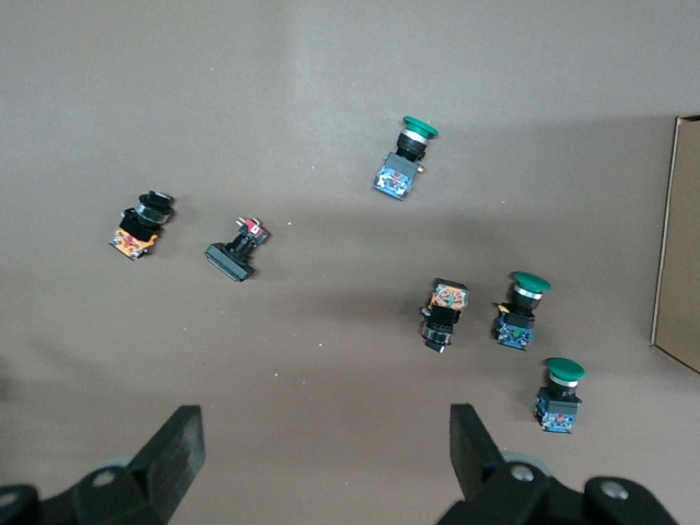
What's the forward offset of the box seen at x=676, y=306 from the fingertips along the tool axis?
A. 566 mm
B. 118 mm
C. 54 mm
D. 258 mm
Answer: D
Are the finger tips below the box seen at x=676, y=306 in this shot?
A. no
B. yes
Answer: B
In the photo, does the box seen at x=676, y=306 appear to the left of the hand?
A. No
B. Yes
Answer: A
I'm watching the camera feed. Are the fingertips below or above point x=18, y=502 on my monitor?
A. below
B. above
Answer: B
